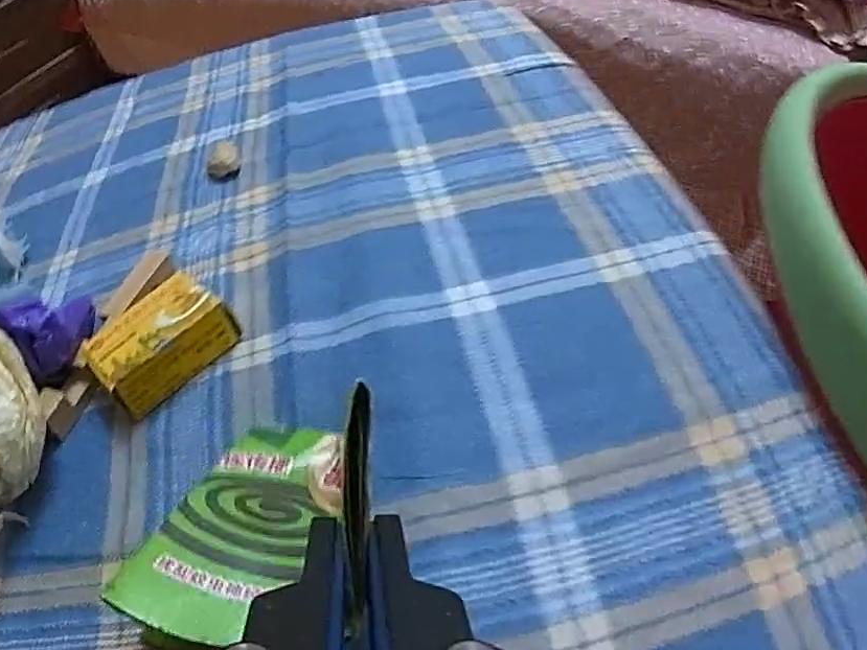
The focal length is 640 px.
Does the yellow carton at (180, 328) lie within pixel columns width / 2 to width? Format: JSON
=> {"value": "no"}
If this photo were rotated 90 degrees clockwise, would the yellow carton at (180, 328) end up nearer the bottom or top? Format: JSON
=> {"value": "top"}
